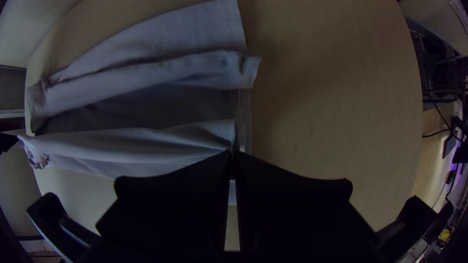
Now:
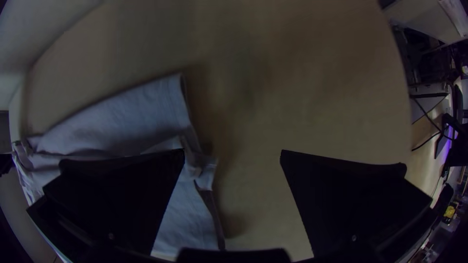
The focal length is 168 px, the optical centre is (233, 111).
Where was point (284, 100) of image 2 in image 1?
[318, 26]
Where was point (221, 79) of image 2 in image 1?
[269, 4]
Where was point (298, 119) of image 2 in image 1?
[330, 42]
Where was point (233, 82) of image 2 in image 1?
[279, 7]
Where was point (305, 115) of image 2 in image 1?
[335, 40]
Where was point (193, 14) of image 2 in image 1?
out of view
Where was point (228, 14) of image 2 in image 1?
out of view
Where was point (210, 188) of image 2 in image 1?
[254, 90]
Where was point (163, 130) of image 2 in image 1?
[216, 34]
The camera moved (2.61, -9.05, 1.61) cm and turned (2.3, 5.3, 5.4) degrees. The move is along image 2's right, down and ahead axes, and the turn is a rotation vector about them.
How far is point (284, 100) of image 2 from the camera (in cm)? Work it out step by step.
Same point in image 1: (318, 26)
Lens distortion: too large to triangulate
Depth ≈ 15.5 cm
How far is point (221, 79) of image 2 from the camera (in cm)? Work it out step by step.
Same point in image 1: (269, 4)
Lens distortion: too large to triangulate
Depth ≈ 15.5 cm
